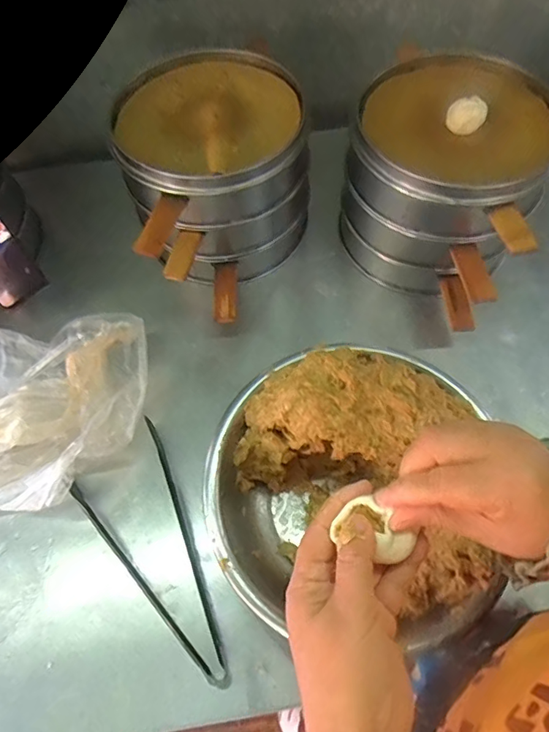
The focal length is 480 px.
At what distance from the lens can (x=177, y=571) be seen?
0.521 m

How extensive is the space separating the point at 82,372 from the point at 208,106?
0.354 metres

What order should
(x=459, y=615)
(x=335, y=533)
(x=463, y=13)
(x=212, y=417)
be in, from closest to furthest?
1. (x=335, y=533)
2. (x=459, y=615)
3. (x=212, y=417)
4. (x=463, y=13)

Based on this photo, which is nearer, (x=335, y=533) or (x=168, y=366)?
(x=335, y=533)

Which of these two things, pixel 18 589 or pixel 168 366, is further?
pixel 168 366

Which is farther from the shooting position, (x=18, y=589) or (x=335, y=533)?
(x=18, y=589)

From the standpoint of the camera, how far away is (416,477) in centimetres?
27.4

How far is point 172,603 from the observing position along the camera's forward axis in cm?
50.6

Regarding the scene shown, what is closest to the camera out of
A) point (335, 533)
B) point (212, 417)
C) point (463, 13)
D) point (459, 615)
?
point (335, 533)

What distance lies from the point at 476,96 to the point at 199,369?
455mm

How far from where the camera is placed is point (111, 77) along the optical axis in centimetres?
74.5

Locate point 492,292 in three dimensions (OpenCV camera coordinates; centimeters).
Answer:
(24.3, -8.2, 53.8)

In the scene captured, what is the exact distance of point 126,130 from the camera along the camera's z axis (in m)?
0.555

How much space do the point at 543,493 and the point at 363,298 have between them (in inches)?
18.05

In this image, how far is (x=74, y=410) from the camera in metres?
0.555

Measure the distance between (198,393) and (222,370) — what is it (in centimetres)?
4.2

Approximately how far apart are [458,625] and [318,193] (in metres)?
0.605

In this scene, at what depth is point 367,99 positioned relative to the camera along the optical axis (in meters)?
0.545

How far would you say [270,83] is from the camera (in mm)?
598

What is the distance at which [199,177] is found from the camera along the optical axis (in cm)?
51.9

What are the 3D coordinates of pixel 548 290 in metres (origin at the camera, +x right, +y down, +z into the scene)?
(0.374, -0.103, 0.656)

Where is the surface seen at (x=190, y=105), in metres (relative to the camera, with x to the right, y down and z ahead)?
(-0.103, -0.320, 0.591)

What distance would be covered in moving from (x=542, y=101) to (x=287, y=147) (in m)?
0.304
